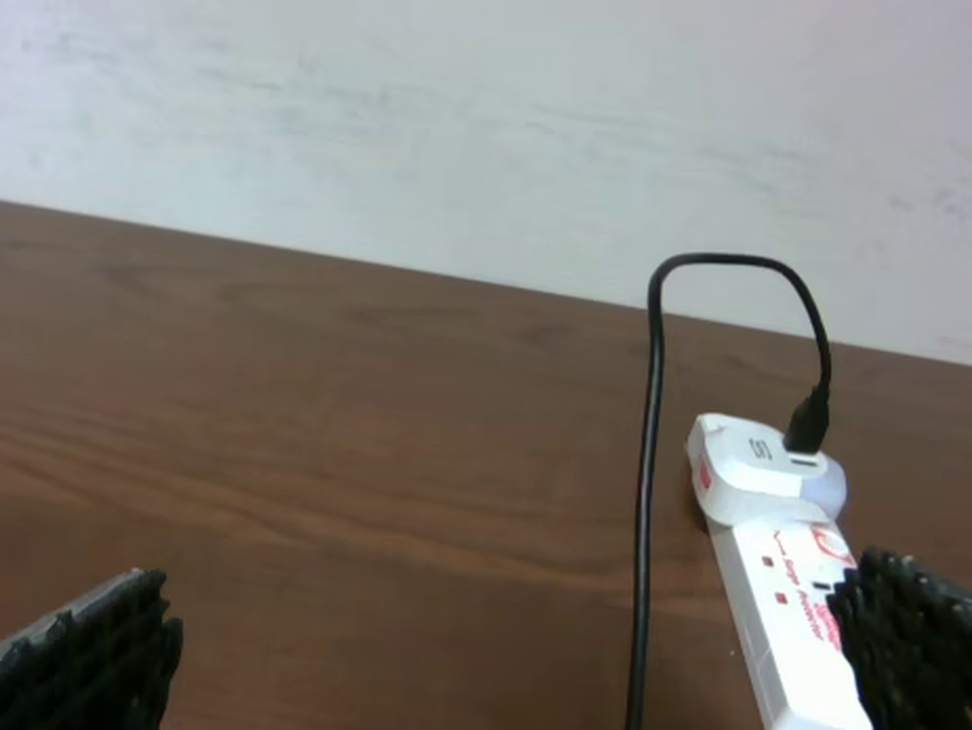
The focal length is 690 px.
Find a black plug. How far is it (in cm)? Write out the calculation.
Pixel: (808, 428)
Edges: (797, 453), (823, 388)
Apparent span = sqrt((823 - 797)**2 + (453 - 388)**2) = 70 px
Real span ~ 3.5 cm
Depth = focal length * real span / apparent span = 690 * 3.5 / 70 = 34.5 cm
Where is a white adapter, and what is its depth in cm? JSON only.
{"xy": [771, 493], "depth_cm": 32.8}
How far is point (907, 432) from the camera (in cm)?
49.8
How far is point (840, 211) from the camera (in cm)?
56.2
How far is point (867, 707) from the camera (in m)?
0.081
